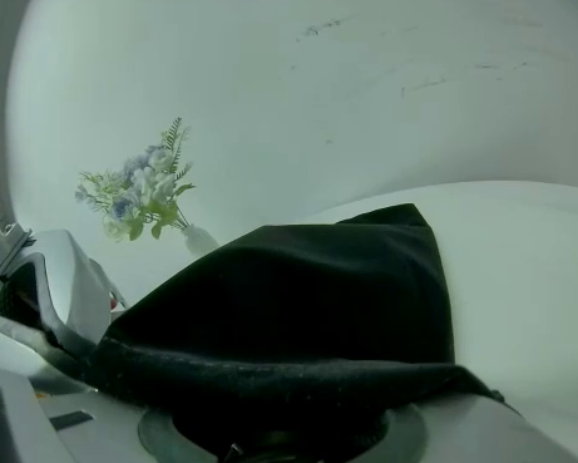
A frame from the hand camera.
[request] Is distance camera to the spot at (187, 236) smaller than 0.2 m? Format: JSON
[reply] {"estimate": false}
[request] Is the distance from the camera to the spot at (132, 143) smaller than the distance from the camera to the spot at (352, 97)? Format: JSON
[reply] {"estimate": false}
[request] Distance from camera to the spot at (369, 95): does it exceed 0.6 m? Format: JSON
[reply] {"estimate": false}
